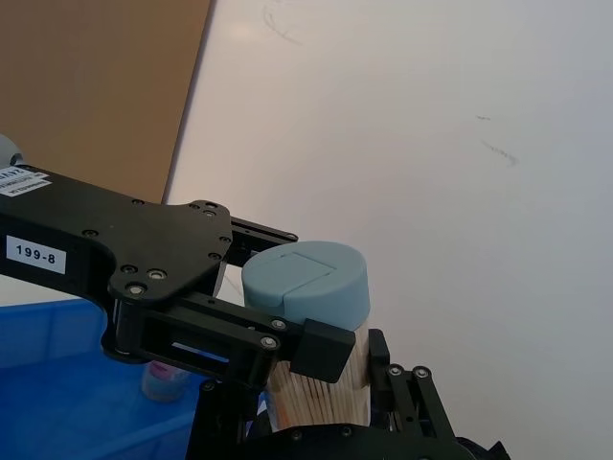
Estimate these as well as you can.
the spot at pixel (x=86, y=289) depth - 13 centimetres
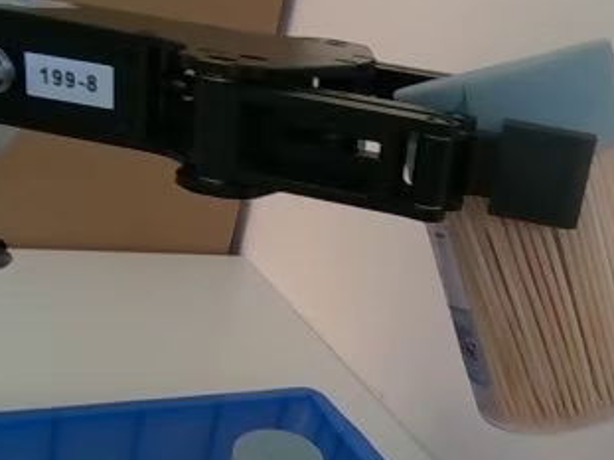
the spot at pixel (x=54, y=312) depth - 68 centimetres
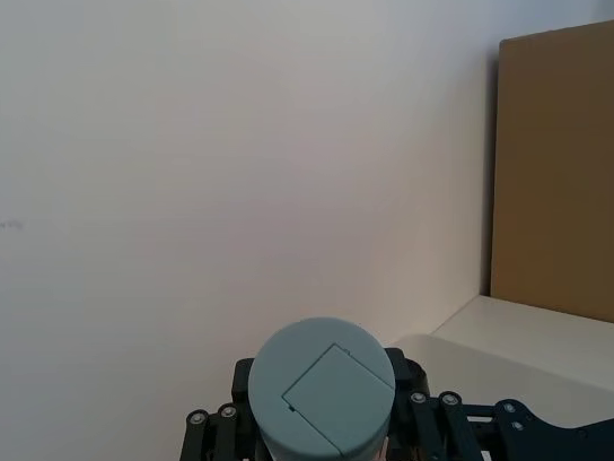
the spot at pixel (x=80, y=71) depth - 33 centimetres
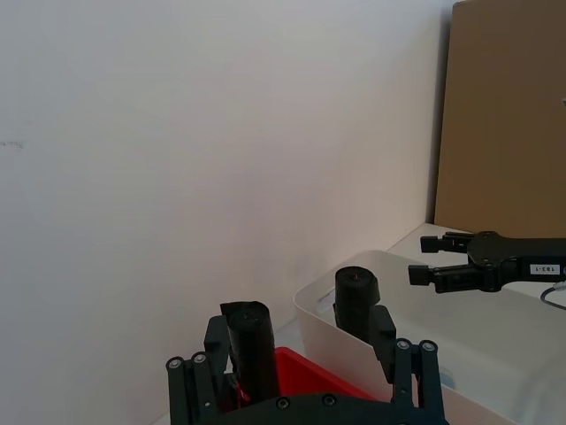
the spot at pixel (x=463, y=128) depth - 80 centimetres
